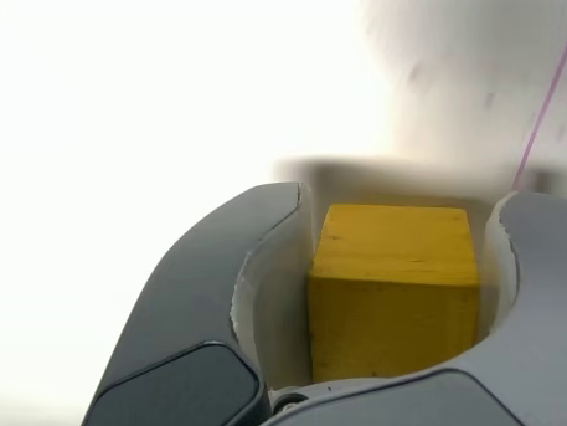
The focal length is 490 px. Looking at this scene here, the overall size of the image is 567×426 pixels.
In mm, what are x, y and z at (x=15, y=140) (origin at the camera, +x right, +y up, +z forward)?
(-98, 26, 182)

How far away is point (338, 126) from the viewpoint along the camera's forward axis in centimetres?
15.1

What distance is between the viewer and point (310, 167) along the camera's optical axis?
15.9cm

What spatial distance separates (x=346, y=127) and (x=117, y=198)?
9.1cm

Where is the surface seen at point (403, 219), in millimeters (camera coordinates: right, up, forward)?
(33, -2, 132)

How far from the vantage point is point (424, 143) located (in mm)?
147

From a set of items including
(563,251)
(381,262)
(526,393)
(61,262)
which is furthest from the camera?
(61,262)

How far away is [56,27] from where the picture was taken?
15.7cm

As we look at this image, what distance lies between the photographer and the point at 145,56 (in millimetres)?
155

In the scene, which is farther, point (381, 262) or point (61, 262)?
point (61, 262)

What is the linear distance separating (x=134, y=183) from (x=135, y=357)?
4.49 inches

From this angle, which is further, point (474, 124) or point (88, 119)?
point (88, 119)

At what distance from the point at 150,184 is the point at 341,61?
0.081m

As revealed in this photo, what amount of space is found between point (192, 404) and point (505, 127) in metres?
0.118

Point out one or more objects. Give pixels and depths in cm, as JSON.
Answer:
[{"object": "yellow cube", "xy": [393, 288], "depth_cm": 10.9}]

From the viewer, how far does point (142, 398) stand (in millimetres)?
68

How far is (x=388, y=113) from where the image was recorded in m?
0.145

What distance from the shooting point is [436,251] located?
0.384ft
